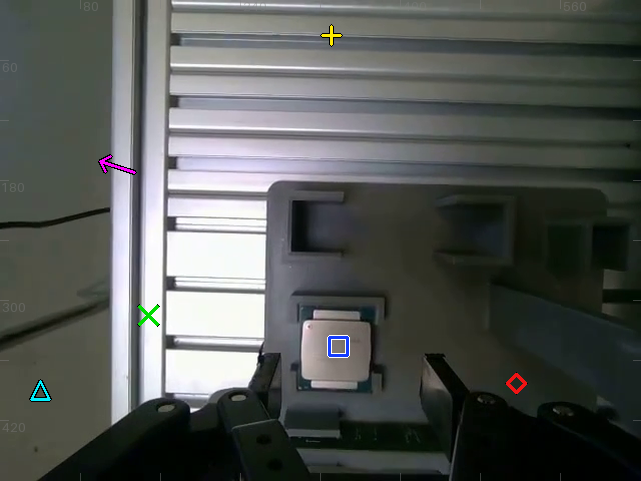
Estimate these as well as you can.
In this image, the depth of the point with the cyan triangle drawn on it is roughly 44.7 inches.
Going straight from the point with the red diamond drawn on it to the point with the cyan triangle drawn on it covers 52.4 inches.
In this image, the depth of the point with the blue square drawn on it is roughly 9.5 inches.
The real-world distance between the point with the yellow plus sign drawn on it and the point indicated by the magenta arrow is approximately 41.4 inches.
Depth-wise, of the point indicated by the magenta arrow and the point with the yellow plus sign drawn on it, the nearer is the point with the yellow plus sign drawn on it.
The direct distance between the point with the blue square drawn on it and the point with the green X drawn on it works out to 5.1 inches.
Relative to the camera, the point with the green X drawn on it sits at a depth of 10.4 inches.
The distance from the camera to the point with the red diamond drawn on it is 10.1 inches.
